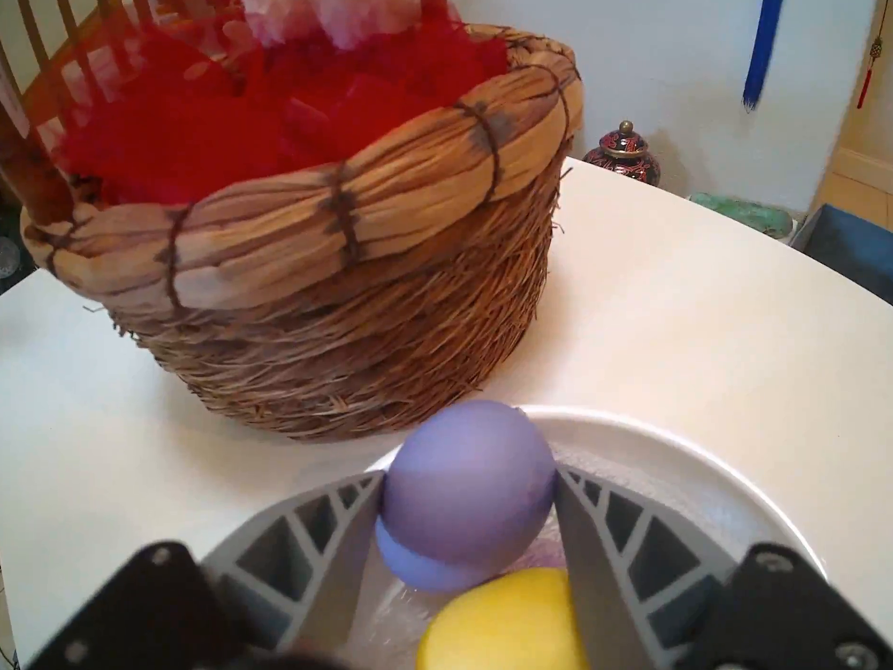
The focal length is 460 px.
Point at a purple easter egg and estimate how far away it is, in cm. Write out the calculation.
Location: (468, 492)
Edge pixels: (454, 563), (486, 400)
Apparent span = sqrt((486 - 454)^2 + (563 - 400)^2) = 166 px
Physical span: about 4.0 cm
Depth = focal length * physical span / apparent span = 460 * 4.0 / 166 = 11.1 cm
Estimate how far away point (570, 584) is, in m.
0.10
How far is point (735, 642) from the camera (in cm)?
5.7
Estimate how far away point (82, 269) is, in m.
0.11
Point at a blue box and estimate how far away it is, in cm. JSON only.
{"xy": [866, 253], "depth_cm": 115.0}
